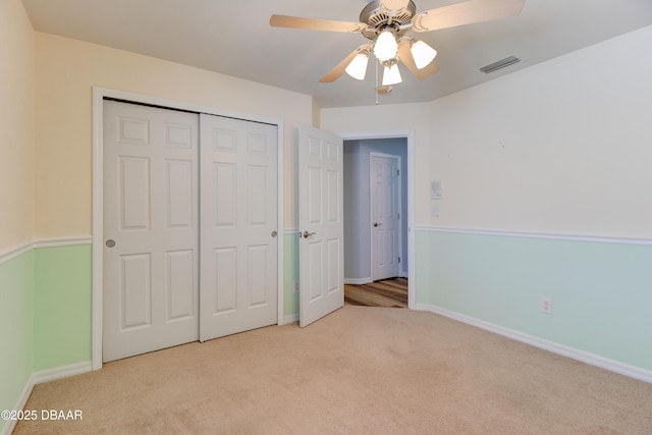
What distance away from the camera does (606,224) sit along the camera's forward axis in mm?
2139

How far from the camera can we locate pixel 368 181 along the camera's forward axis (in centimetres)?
463

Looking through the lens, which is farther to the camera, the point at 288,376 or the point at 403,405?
the point at 288,376

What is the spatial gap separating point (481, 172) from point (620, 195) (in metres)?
1.00

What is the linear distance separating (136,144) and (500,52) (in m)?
2.85

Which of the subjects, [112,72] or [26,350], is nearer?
[26,350]

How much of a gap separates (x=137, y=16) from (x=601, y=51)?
3136mm

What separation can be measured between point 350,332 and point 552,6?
8.83 ft

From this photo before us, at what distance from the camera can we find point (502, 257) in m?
2.71

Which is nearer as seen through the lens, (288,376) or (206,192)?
(288,376)

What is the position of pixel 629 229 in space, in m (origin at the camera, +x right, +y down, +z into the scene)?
(2.07, 0.08, 2.05)

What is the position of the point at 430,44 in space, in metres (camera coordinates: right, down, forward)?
(0.74, -1.23, 2.14)

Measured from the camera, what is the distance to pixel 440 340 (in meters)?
2.54

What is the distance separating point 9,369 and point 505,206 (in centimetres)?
355

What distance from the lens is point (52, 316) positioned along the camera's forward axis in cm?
202

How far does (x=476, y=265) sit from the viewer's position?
291 cm

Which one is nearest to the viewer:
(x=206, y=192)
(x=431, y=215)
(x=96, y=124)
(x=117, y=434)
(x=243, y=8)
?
(x=117, y=434)

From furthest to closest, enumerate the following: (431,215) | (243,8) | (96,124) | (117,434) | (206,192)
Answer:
(431,215) > (206,192) > (96,124) > (243,8) > (117,434)

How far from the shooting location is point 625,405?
170 centimetres

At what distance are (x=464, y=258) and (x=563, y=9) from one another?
205cm

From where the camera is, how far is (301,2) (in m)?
1.71

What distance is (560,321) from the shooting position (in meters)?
2.34

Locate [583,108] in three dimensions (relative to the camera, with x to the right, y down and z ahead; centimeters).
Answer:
(192, -81, 224)
